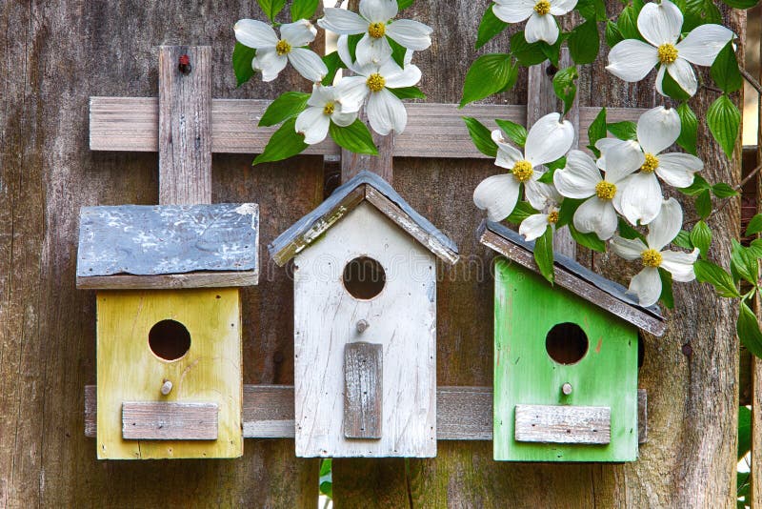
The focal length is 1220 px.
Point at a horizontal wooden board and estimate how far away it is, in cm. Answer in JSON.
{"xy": [279, 412], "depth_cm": 90.0}
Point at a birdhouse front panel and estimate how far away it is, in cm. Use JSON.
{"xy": [366, 340], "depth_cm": 86.1}
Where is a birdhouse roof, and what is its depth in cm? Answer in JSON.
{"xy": [346, 205], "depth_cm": 85.1}
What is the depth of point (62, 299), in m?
0.933
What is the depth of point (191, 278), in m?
0.844
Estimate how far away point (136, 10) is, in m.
0.934
